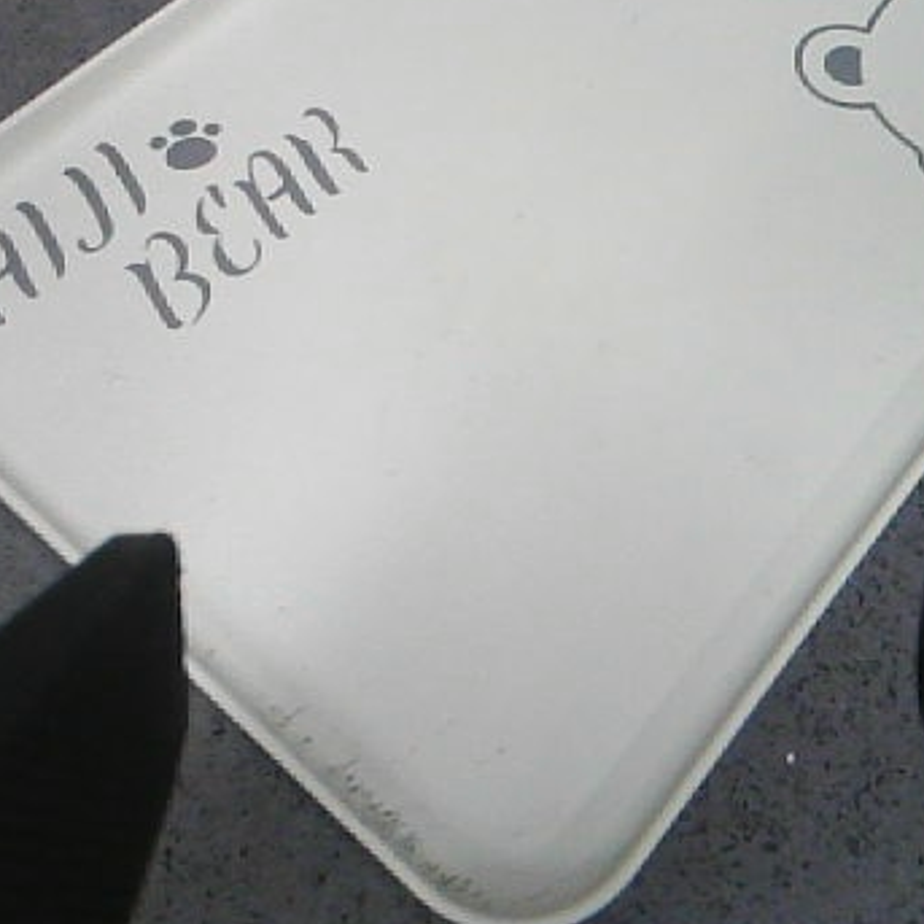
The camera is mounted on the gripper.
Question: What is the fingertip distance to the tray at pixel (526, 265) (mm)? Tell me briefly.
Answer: The fingertips are 267 mm from the tray at pixel (526, 265).

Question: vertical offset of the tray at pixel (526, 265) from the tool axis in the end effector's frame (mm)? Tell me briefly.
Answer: Go 69 mm down.

